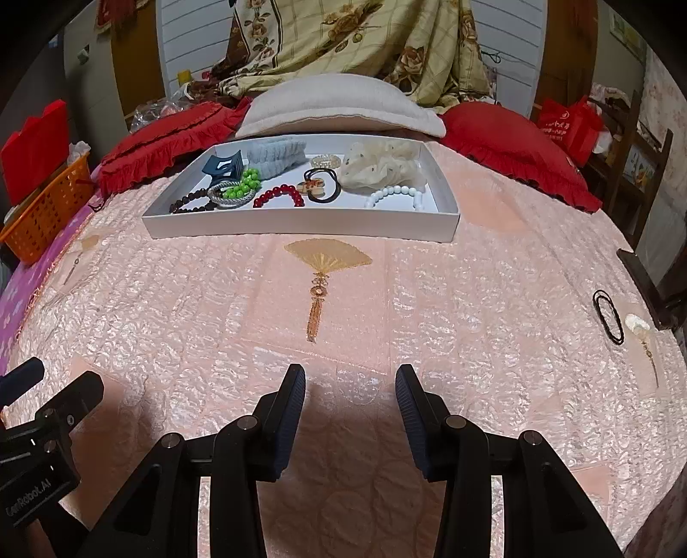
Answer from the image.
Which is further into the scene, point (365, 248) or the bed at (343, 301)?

Point (365, 248)

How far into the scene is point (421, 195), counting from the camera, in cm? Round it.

27 cm

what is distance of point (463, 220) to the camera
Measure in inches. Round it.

10 in

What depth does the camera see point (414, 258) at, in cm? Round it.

22 cm

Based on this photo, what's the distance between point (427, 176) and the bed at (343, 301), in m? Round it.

0.23 m

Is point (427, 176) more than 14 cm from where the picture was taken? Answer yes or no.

Yes

